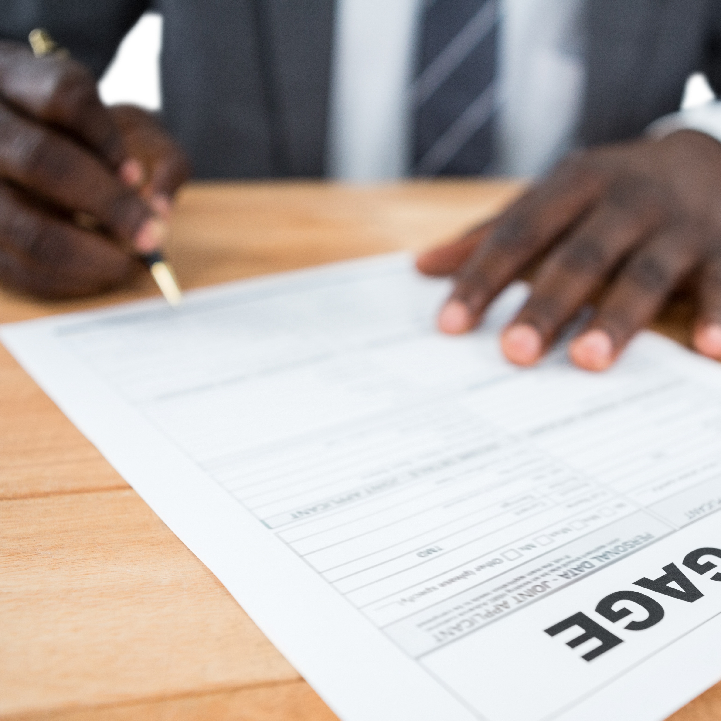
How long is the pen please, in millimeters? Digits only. 143
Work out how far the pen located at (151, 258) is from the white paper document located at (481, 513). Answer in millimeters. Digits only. 233
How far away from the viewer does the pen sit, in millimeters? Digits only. 426
